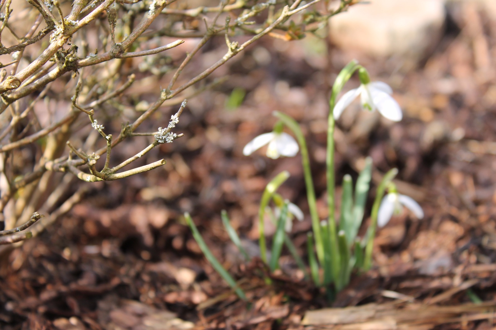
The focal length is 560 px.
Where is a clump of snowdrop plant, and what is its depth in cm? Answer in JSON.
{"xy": [331, 231], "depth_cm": 30.7}
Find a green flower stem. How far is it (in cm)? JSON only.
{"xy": [330, 159], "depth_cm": 29.5}
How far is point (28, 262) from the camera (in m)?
0.34
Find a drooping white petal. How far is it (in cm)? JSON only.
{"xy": [386, 105], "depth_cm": 27.3}
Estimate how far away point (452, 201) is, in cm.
40.1
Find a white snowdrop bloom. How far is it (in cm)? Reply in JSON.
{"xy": [372, 100], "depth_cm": 28.1}
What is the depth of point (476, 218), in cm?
36.8
